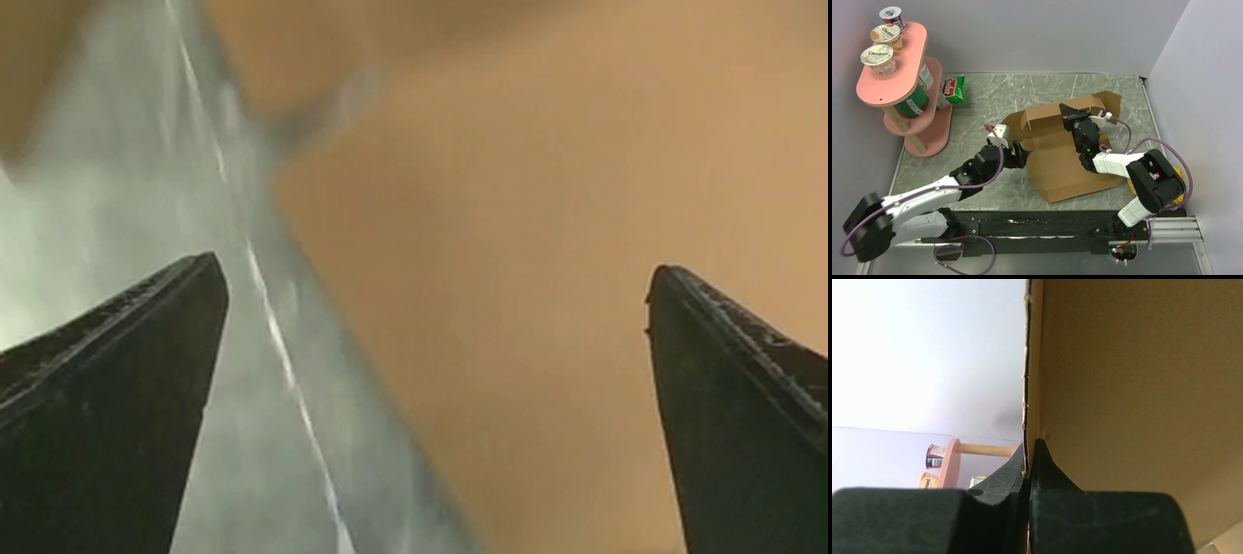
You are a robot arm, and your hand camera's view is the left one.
The Euclidean distance from the gripper fingertips to the paper box at (711,146) is 217 millimeters.
